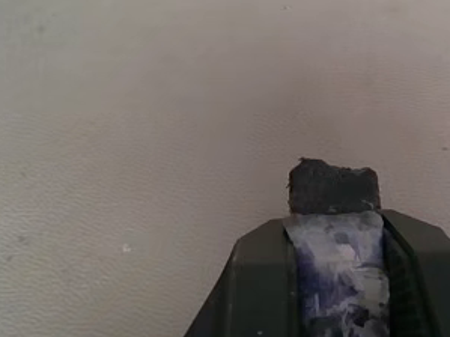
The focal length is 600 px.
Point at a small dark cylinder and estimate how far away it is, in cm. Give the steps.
Location: (336, 188)
Edge pixels: (288, 186), (378, 186)
Size in the image = 378 − 288 = 90 px
Physical size ≈ 1.4 cm
Distance from the camera = focal length × physical size ÷ size in the image = 600 × 1.4 ÷ 90 = 9.3 cm
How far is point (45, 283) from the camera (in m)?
0.107
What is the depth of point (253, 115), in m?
0.124
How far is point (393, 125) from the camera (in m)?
0.120
